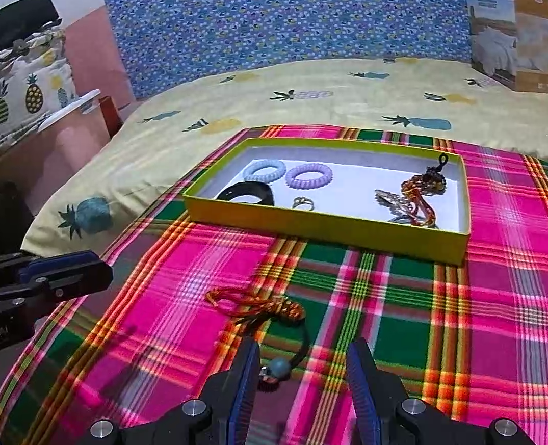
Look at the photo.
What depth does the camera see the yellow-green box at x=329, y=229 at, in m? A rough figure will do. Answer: Approximately 0.26 meters.
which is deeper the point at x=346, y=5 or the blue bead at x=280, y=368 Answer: The point at x=346, y=5.
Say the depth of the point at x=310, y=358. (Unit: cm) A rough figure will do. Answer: Approximately 19 centimeters.
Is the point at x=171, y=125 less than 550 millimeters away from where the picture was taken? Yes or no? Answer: No.
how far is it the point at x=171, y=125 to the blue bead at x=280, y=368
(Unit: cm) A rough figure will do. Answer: Approximately 91 centimeters.
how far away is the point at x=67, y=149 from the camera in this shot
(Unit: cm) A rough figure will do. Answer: Approximately 89 centimeters.
